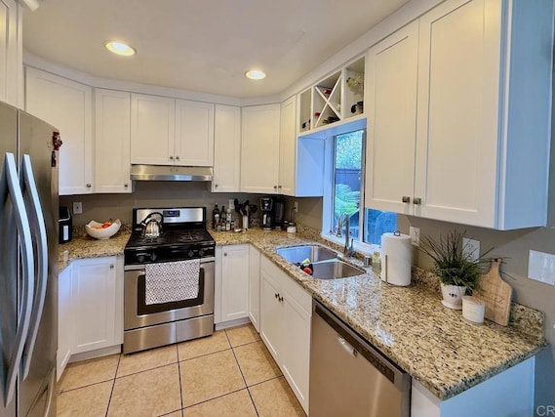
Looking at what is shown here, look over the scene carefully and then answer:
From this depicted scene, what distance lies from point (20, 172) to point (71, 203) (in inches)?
82.2

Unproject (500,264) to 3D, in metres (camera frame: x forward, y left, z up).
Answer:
(1.27, -1.03, -0.26)

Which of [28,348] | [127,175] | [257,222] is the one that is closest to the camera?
[28,348]

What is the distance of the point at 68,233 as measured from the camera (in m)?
2.34

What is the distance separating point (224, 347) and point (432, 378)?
199 centimetres

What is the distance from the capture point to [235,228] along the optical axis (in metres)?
3.17

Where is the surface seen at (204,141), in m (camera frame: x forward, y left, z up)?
(2.84, 0.78, 0.71)

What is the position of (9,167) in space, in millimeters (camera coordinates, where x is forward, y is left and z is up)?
(790, 800, 122)

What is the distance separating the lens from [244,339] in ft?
8.50

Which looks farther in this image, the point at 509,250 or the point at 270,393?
the point at 270,393

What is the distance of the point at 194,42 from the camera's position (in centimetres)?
176

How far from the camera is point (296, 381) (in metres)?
1.81

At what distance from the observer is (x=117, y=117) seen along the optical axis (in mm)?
2489

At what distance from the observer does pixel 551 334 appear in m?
1.11

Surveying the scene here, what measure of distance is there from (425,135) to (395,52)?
523mm

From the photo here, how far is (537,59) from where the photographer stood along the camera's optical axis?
1088 millimetres

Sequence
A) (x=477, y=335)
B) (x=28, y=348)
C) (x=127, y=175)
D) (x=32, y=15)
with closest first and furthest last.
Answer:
(x=28, y=348) → (x=477, y=335) → (x=32, y=15) → (x=127, y=175)

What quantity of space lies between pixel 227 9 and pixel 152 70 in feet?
3.68

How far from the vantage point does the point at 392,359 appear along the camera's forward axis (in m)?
1.02

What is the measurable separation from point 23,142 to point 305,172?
2.02m

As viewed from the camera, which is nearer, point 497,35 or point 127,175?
point 497,35

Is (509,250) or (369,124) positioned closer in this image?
(509,250)

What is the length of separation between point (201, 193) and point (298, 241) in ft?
4.30
